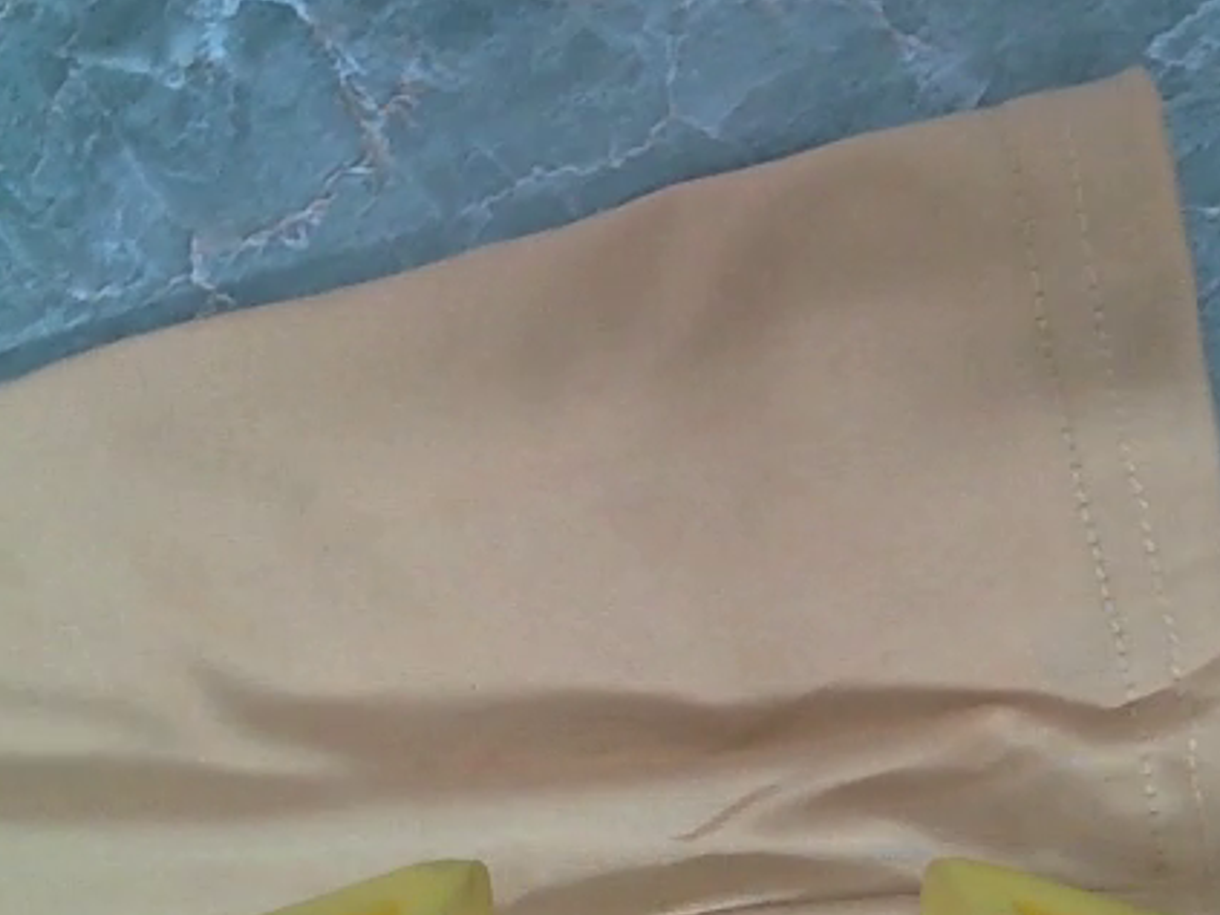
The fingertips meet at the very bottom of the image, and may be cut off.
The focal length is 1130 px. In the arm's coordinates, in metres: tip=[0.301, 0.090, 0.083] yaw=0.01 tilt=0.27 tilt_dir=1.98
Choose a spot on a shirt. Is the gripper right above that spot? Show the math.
Shirt: at (633, 497)
Going straight down, the gripper lands at: (756, 638)
Error right in the image ≈ -0.018 m
Error up in the image ≈ 0.019 m
Image right, in the arm's axes = (cos(yaw), sin(yaw)) = (cos(0.01), sin(0.01)) = (1.000, 0.010)
Image up, in the arm's axes = (-sin(yaw), cos(yaw)) = (-0.010, 1.000)
Move = error right × image right + error up × image up = -0.018 × (1.000, 0.010) + 0.019 × (-0.010, 1.000) = (-0.018, 0.019) m
Target = tip + move = (0.301, 0.090) + (-0.018, 0.019) = (0.283, 0.109) m
Length of the move = √((-0.018)² + 0.019²) = 0.026 m
Lined up (within 0.02 m)? 0.026 ≥ 0.02, so no
